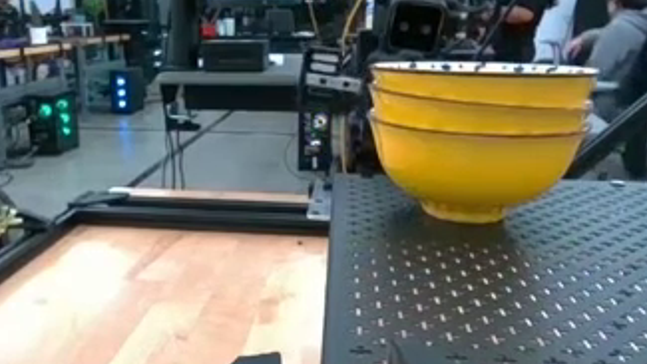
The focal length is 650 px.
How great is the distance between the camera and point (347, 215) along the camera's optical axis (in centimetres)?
37.9

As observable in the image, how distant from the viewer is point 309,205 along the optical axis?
0.840 m

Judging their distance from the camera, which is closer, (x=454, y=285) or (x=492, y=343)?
(x=492, y=343)

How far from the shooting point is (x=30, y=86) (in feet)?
12.460

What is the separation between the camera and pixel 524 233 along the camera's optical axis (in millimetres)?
355

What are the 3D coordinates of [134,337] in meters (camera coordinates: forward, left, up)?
(0.514, 0.157, -0.129)

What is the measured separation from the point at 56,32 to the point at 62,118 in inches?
23.15

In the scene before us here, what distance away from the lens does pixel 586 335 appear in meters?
0.242

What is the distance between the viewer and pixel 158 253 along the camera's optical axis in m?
0.711

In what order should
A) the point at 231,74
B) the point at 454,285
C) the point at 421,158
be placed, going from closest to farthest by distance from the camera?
the point at 454,285, the point at 421,158, the point at 231,74

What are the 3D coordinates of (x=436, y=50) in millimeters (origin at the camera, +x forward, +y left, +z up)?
(585, -97, 113)

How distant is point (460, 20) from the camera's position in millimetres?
596

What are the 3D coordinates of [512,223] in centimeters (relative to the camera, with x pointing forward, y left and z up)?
(37.1, -10.5, -2.4)

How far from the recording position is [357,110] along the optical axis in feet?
1.902

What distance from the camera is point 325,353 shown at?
222 mm

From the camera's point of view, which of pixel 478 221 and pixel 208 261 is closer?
pixel 478 221

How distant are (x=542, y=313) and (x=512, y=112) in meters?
0.108

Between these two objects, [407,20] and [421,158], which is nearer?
[421,158]

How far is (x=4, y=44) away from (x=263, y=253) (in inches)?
133.85

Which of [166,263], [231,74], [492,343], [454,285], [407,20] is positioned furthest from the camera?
[231,74]

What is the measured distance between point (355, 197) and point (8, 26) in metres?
3.902

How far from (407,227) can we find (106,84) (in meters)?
4.344

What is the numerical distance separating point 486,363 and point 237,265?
48.5cm
